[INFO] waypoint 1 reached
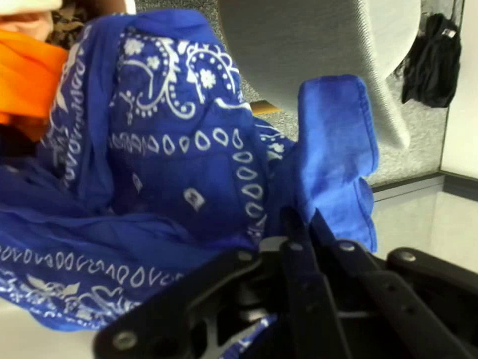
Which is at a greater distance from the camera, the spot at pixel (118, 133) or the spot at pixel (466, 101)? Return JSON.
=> {"value": "spot at pixel (466, 101)"}
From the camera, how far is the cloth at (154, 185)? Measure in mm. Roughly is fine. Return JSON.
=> {"value_mm": 184}
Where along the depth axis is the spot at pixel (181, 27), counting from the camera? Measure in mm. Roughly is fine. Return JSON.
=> {"value_mm": 189}
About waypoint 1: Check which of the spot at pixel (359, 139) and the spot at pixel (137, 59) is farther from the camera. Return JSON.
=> {"value": "spot at pixel (137, 59)"}
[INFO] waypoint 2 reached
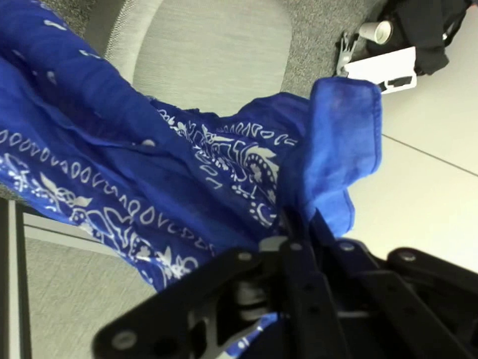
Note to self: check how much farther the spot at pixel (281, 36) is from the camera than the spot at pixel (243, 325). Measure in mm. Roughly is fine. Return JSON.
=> {"value_mm": 794}
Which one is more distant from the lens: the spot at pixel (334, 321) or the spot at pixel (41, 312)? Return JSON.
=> {"value": "spot at pixel (41, 312)"}
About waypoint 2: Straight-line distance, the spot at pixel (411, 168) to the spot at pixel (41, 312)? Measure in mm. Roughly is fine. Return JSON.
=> {"value_mm": 1701}
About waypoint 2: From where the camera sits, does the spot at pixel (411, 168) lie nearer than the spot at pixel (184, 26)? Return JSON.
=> {"value": false}
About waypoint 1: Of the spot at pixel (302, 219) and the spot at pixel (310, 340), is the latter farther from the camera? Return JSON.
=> {"value": false}
